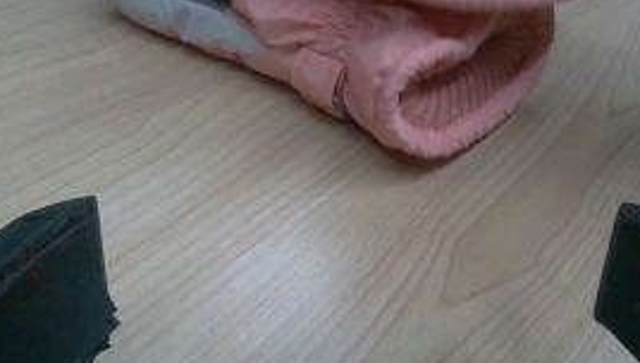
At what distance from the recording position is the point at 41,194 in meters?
0.167

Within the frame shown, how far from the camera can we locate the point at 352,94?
183 millimetres

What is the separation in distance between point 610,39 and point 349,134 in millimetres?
160

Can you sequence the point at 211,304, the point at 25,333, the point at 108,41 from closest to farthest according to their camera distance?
1. the point at 25,333
2. the point at 211,304
3. the point at 108,41

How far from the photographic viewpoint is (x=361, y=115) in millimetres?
182

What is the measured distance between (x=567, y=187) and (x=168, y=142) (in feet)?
0.469

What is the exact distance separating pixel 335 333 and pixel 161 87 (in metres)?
0.134

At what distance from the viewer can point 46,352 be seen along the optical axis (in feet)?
0.226

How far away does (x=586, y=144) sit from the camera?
20.0 cm

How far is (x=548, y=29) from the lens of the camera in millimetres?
194

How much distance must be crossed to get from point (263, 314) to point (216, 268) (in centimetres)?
2.1

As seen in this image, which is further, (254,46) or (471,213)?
(254,46)

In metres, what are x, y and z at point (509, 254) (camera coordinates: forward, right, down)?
(0.158, 0.057, 0.022)

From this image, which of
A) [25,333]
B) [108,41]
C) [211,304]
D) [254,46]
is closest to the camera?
[25,333]

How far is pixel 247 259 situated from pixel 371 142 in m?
0.070

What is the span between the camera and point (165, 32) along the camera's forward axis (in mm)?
241

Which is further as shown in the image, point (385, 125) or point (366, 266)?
point (385, 125)

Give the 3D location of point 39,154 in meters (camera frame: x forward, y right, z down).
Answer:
(0.182, -0.101, -0.010)

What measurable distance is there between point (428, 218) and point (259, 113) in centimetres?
8.0

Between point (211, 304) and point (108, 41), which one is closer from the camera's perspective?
point (211, 304)

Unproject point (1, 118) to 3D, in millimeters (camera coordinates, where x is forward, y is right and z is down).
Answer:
(196, -124, -25)

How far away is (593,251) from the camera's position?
160 mm

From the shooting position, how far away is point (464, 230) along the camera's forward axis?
6.47 inches
